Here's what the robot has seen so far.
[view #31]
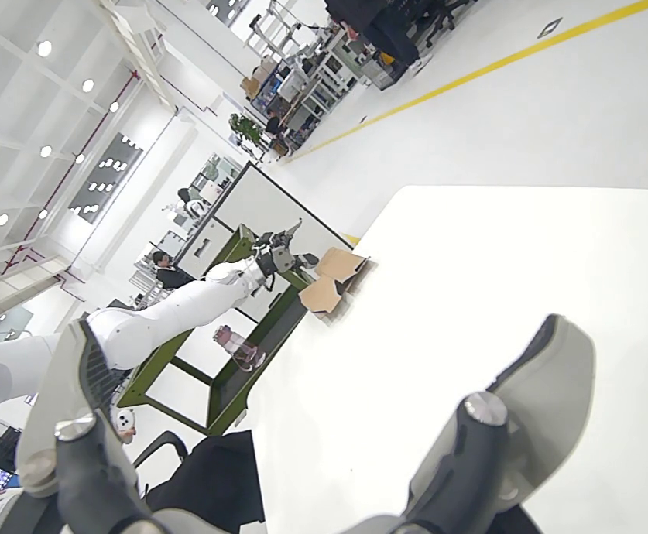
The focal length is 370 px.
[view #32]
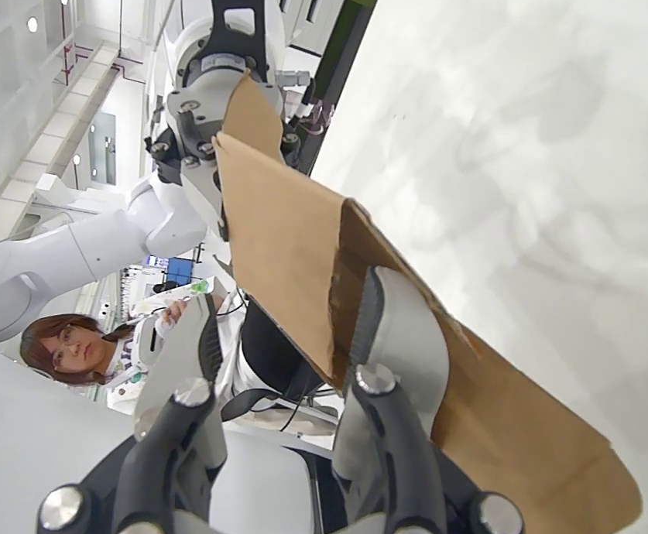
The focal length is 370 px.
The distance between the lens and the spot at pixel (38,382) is 38 centimeters.
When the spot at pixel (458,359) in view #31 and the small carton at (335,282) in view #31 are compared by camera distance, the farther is the small carton at (335,282) in view #31.
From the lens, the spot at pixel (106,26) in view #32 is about 542 centimeters away.
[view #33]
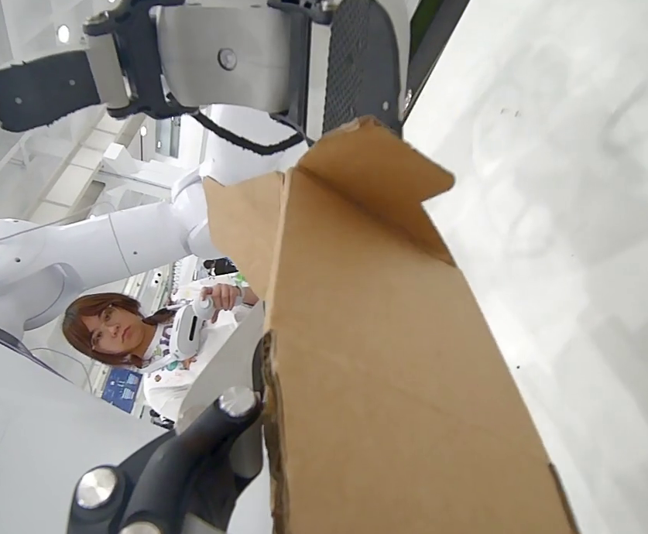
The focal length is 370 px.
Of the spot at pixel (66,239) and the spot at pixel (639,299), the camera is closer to the spot at pixel (639,299).
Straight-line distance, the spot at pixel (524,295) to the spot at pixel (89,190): 586 centimeters.
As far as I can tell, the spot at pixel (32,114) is 12 centimeters from the camera.
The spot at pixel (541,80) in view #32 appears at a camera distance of 26 centimeters.
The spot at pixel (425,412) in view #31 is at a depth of 42 centimeters.
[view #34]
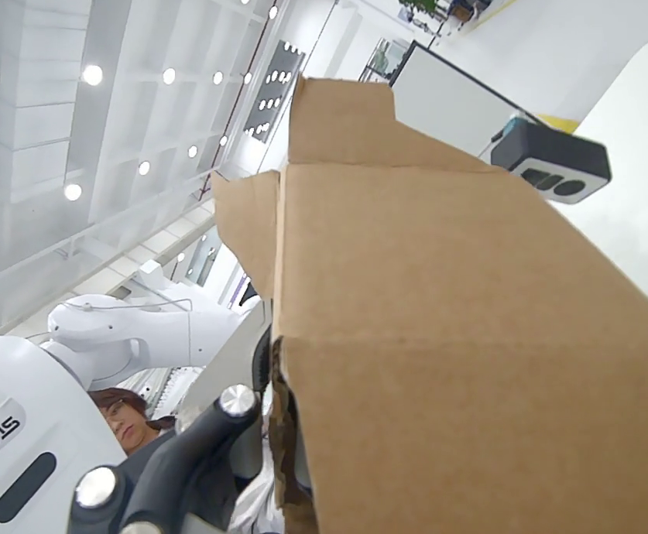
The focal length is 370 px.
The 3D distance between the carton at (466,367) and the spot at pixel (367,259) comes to 3 centimeters.
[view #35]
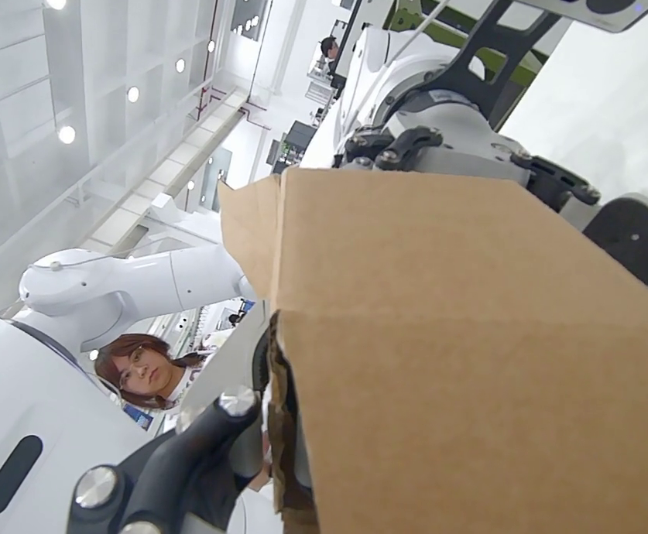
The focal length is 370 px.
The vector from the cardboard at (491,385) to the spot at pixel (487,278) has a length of 3 centimeters.
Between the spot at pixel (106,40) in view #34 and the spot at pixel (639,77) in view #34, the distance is 565 centimeters.
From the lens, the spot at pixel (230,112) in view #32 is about 22 centimeters away.
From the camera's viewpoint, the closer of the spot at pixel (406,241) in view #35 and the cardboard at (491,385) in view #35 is the cardboard at (491,385) in view #35.
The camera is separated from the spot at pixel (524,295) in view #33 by 28 centimeters.
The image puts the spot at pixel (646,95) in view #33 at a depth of 22 centimeters.
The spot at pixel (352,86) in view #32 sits 58 centimeters from the camera.
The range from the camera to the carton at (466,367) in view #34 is 6 centimeters.
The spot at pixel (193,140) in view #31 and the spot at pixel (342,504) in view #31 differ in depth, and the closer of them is the spot at pixel (342,504) in view #31.
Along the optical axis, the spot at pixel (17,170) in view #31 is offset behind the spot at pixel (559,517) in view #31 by 503 centimeters.
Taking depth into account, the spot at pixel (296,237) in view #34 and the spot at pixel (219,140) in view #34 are 759 centimeters apart.
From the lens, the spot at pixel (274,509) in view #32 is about 45 centimeters away.
